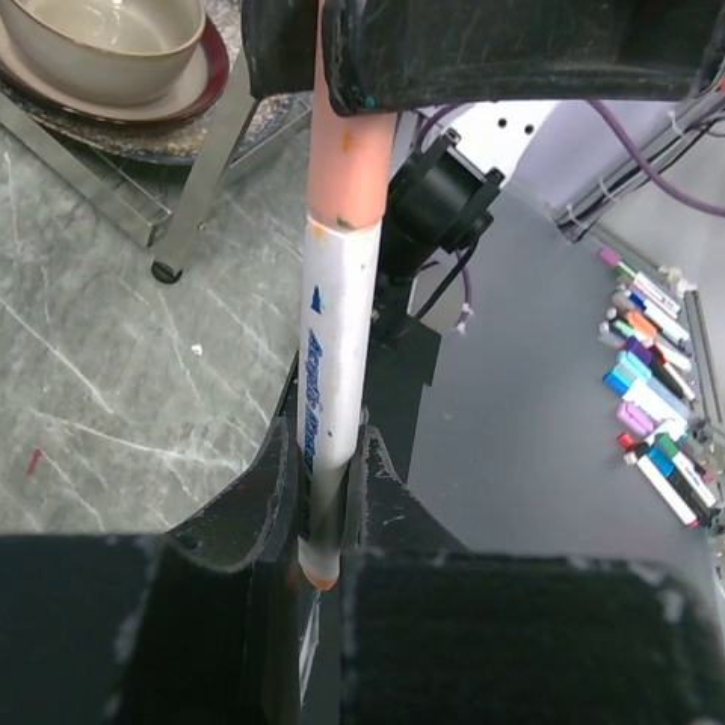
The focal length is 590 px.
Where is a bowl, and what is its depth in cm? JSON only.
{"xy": [104, 52], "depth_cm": 39.1}
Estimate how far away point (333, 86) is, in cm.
7.2
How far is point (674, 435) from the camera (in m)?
0.690
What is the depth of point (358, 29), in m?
0.067
